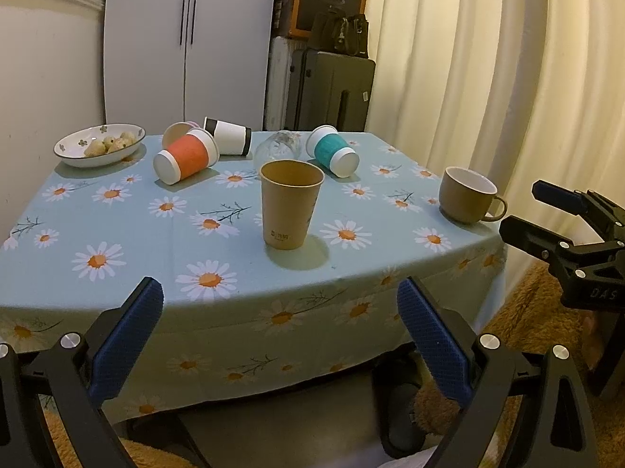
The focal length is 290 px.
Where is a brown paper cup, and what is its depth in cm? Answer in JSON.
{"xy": [284, 207], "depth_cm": 30.2}
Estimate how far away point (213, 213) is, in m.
0.383
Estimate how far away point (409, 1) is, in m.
1.078
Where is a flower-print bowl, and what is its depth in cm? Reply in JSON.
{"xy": [73, 145], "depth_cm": 51.2}
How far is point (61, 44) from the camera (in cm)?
81.1
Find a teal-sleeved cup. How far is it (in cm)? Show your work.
Position in the image: (326, 145)
Edge pixels: (313, 131), (351, 175)
Apparent size = √((351 − 313)² + (175 − 131)²) = 58 px
Physical size ≈ 10.9 cm
Depth = focal length × physical size ÷ apparent size = 290 × 10.9 ÷ 58 = 54.5 cm
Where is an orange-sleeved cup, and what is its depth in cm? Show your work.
Position in the image: (194, 152)
Edge pixels: (157, 174), (214, 139)
Apparent size = √((214 − 157)² + (174 − 139)²) = 67 px
Physical size ≈ 10.7 cm
Depth = focal length × physical size ÷ apparent size = 290 × 10.7 ÷ 67 = 46.3 cm
